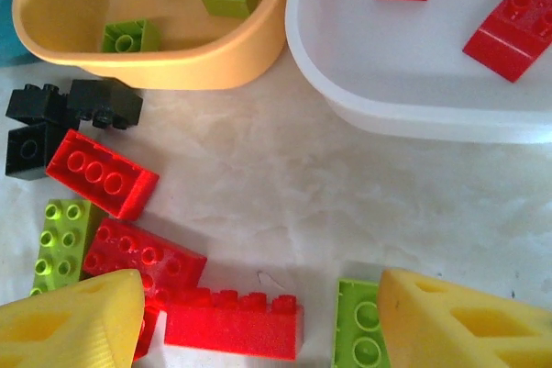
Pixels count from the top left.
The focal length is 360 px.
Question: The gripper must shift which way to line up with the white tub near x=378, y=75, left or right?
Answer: Right.

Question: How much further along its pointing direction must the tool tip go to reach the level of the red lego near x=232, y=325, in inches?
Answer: Around 1.8 in.

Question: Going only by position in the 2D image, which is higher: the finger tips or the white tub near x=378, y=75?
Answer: The white tub near x=378, y=75.

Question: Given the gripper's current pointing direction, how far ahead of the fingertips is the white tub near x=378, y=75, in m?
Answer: Around 0.139 m.

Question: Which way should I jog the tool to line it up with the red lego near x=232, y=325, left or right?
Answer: Left.

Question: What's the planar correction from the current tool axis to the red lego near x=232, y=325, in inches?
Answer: Left by 0.5 in; down by 2.8 in.

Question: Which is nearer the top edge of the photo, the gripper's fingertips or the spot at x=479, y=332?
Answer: The gripper's fingertips.

